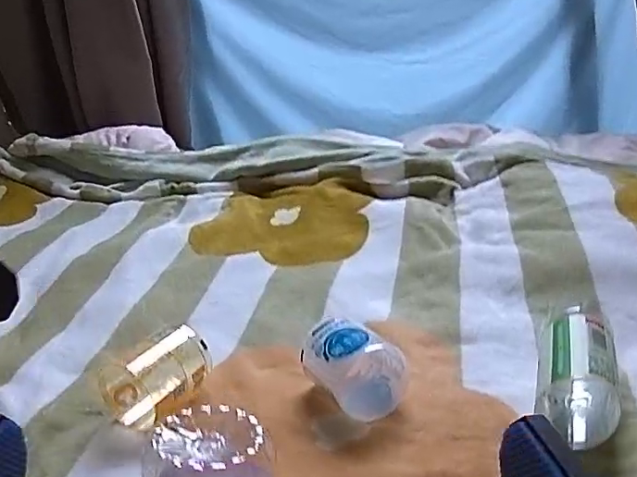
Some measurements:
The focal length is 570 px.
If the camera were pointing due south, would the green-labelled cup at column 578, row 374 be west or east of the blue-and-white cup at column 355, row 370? West.
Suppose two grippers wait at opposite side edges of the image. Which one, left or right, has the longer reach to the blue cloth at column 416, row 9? Left.
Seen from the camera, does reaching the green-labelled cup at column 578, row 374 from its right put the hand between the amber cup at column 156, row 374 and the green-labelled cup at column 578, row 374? No.
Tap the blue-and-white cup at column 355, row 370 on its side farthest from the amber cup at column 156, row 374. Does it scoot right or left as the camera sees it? Left.
